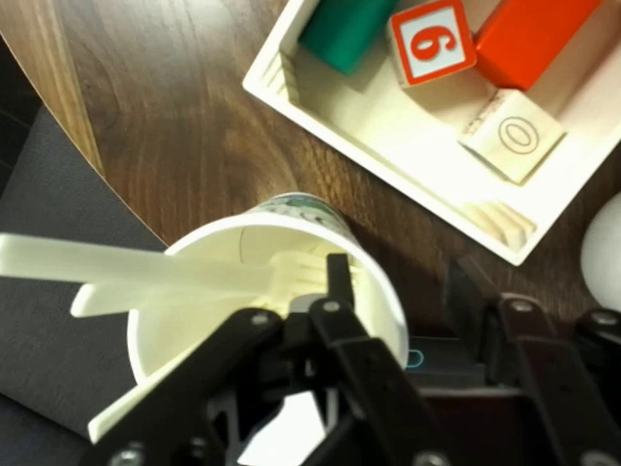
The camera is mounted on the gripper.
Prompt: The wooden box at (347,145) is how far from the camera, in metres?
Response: 0.182 metres or so.

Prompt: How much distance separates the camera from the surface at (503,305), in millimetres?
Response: Maybe 128 millimetres.

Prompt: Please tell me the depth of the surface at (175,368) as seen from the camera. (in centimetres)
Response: The camera is 10.1 centimetres from the surface at (175,368).

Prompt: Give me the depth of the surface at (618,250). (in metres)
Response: The surface at (618,250) sits about 0.214 metres away.

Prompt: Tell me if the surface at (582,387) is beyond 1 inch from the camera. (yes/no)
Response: Yes

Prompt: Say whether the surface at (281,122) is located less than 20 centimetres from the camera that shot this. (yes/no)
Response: No

